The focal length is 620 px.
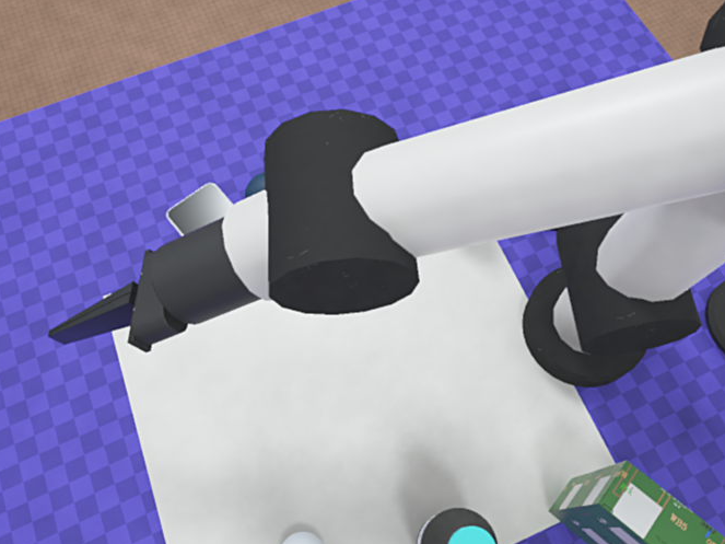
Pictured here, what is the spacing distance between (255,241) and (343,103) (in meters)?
0.44

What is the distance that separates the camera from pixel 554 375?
652 millimetres

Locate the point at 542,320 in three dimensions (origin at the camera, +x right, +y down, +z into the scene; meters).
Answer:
(0.192, 0.051, 0.651)

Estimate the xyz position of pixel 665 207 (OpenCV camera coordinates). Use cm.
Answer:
(20.5, -4.4, 40.9)

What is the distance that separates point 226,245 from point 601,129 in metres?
0.25

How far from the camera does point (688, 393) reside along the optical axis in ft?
2.12

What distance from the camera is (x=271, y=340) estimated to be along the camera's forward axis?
0.70m

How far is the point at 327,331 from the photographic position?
0.70m

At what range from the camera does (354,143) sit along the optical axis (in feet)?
1.34

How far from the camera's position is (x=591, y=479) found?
1.746 feet

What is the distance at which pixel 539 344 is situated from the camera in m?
0.64

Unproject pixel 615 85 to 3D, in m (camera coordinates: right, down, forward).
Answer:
(0.140, -0.103, 0.336)

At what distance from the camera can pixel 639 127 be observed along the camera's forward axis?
31.9 cm

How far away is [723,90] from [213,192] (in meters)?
0.58

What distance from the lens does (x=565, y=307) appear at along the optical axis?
602 mm
